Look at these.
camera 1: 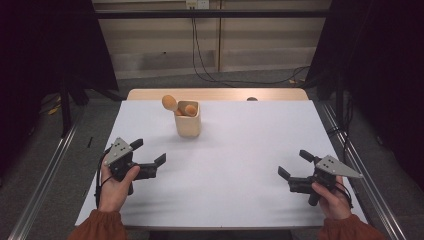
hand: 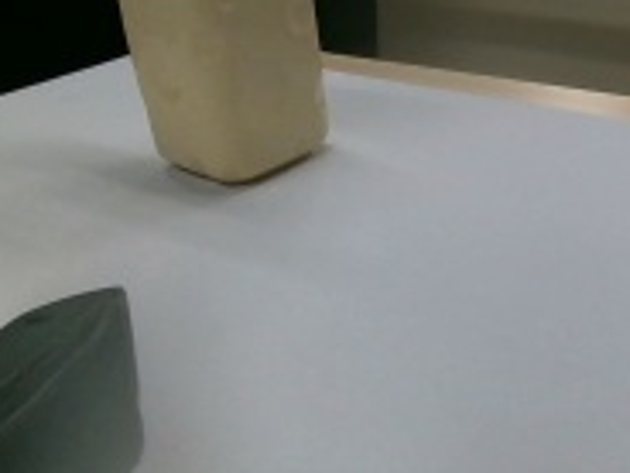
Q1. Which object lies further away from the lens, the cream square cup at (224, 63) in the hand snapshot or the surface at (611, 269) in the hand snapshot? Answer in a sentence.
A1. The cream square cup at (224, 63) in the hand snapshot is more distant.

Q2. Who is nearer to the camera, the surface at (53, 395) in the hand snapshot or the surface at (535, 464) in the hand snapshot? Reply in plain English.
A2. The surface at (53, 395) in the hand snapshot, by the look of it.

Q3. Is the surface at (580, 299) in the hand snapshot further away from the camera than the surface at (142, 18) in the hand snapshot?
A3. no

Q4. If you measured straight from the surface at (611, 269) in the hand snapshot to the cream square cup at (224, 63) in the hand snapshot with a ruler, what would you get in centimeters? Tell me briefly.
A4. Looks like 21.0 cm.

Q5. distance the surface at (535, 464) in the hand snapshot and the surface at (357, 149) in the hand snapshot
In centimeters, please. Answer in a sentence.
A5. My estimate is 26.3 cm.

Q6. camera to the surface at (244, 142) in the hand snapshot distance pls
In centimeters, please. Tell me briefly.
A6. Around 39.9 cm.

